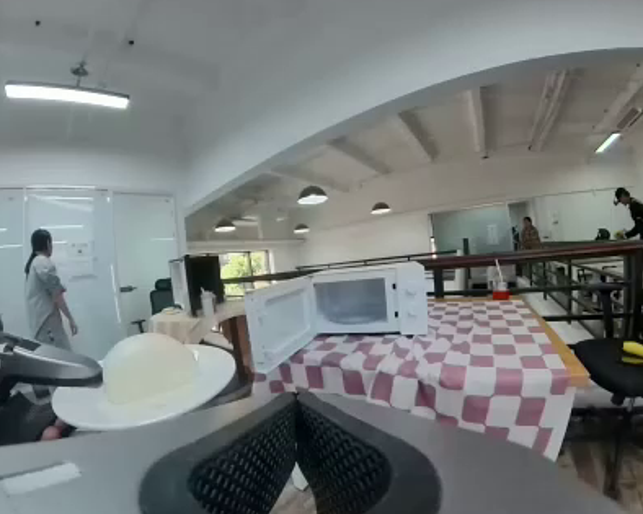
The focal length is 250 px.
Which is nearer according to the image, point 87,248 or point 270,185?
point 87,248

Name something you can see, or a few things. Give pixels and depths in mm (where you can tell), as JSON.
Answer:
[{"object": "person", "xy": [41, 279]}, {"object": "open microwave", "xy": [345, 301], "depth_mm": 996}, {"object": "plate", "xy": [203, 381]}]

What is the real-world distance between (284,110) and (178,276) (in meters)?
1.897

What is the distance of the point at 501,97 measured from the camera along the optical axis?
3285 mm

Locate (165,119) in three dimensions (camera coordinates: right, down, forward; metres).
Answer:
(-2.362, -2.166, 3.122)

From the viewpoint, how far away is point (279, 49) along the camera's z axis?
2200mm

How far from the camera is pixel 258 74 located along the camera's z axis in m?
2.402

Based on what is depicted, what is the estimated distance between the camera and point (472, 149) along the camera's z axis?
17.062ft

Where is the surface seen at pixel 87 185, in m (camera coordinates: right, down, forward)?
(-2.966, -0.966, 2.314)

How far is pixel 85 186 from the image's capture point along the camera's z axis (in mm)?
2298

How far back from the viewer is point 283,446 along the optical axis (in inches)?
3.42

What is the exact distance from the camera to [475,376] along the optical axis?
514 mm

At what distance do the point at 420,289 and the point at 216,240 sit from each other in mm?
5323

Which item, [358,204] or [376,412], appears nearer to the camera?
[376,412]

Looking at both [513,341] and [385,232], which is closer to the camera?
[513,341]

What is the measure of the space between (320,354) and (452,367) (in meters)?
0.411

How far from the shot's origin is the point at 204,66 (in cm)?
251.5

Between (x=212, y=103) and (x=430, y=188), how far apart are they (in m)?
5.082
